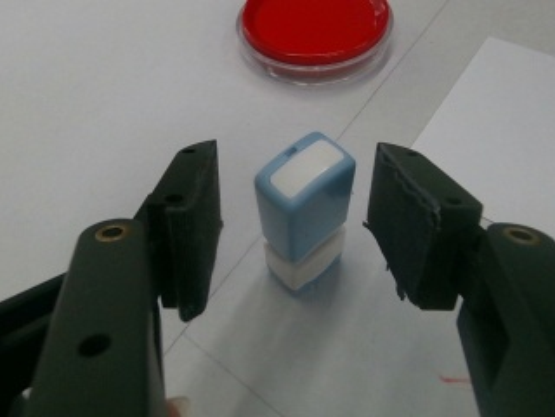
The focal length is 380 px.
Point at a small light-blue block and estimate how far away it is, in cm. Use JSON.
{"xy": [302, 212], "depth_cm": 9.0}
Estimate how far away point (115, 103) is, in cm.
18.9
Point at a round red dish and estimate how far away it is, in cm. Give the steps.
Location: (307, 32)
Edges: (243, 33), (385, 33)
Size in pixels = 385 - 243 = 142 px
Physical size ≈ 6.9 cm
Distance = focal length · physical size / size in pixels = 380 · 6.9 / 142 = 18.5 cm
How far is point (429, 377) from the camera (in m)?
0.117
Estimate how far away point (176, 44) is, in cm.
20.8
